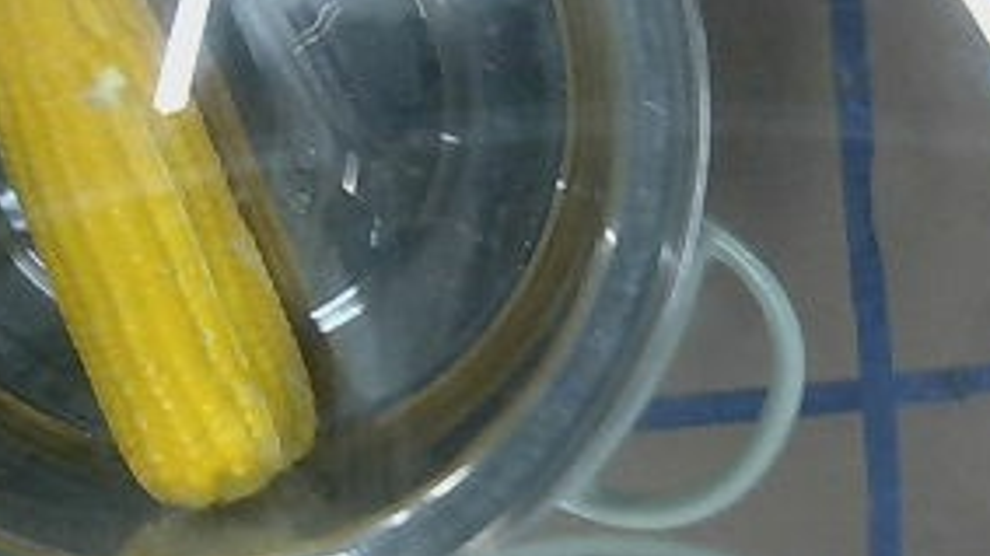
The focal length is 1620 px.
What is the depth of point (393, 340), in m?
0.400
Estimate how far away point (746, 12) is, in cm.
46.0
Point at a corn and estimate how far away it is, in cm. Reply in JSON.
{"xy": [176, 316], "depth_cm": 38.6}
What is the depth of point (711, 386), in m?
0.479
